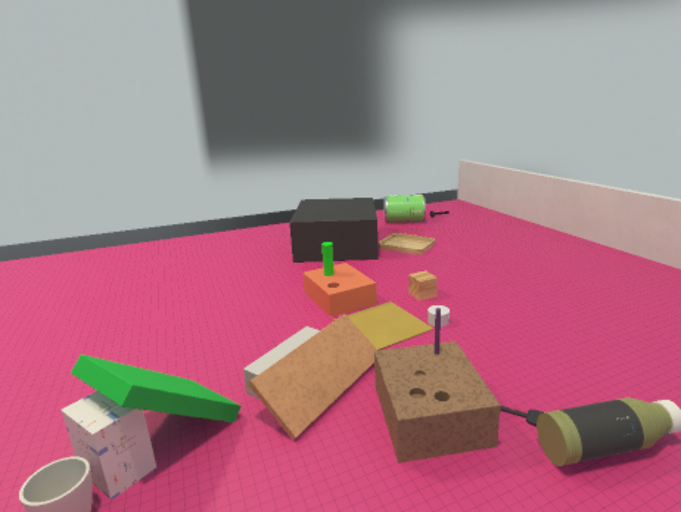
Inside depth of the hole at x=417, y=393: 7 millimeters
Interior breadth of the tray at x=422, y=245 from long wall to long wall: 88 millimeters
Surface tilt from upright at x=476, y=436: 0°
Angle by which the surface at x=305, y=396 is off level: 39°
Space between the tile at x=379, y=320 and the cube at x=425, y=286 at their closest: 44 millimeters
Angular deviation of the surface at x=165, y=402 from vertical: 0°
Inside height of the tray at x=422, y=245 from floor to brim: 9 millimeters
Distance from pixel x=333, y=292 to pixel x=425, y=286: 159 millimeters
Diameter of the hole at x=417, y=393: 16 millimeters
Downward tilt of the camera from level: 20°
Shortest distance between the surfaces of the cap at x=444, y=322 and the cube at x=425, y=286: 60 millimeters
